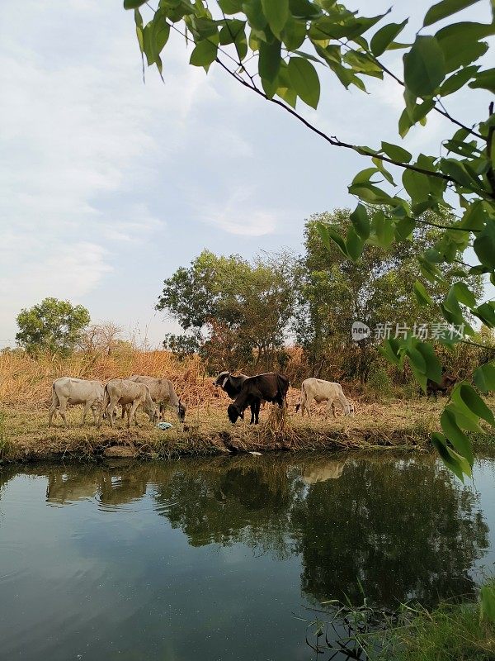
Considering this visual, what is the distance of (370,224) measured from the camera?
580 mm

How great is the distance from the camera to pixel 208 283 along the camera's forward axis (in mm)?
15312

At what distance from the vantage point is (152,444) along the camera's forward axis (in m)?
6.54

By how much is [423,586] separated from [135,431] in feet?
14.7

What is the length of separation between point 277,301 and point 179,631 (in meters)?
10.9

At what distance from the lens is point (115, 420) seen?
7688 mm

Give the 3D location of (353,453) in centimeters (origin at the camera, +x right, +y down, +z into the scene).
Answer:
(152, 176, 708)

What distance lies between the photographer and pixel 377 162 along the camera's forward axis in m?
0.57

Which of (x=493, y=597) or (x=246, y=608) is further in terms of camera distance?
(x=246, y=608)

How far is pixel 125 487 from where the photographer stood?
5.25 metres

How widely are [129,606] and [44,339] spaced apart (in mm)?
17371

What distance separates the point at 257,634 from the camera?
2742mm

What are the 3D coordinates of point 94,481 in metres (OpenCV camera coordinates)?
(-1.68, 1.65, 5.41)

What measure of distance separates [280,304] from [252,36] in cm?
1290

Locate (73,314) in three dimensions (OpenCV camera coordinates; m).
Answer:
(-7.31, -0.67, 20.64)

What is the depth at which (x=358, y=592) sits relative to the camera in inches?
125

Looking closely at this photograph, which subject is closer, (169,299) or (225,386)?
(225,386)

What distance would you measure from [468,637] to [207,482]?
3.58 metres

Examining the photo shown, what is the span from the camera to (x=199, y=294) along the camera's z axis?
15344 mm

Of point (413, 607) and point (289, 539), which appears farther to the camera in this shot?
point (289, 539)

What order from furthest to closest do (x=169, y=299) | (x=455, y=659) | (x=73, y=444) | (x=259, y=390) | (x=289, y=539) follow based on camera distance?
(x=169, y=299), (x=259, y=390), (x=73, y=444), (x=289, y=539), (x=455, y=659)

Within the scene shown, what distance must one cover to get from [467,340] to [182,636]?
9.02 feet

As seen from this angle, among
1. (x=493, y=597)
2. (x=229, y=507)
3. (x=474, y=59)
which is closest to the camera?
(x=474, y=59)
